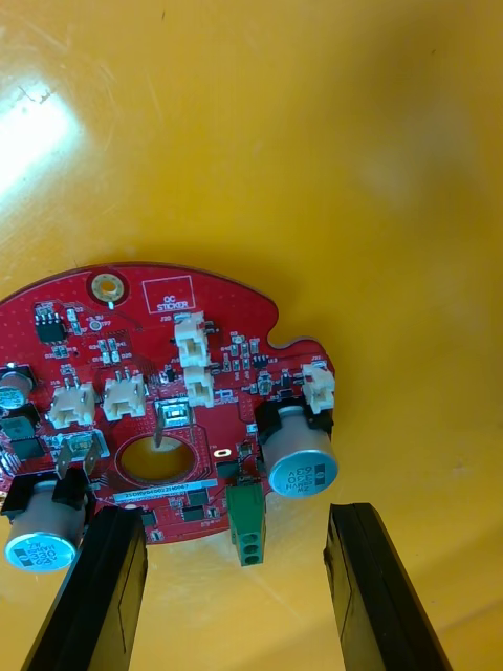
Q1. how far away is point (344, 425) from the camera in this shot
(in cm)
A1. 11.7 cm

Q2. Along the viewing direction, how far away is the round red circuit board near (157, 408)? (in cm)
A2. 9.7 cm

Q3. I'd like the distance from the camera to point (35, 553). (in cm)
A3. 9.3 cm

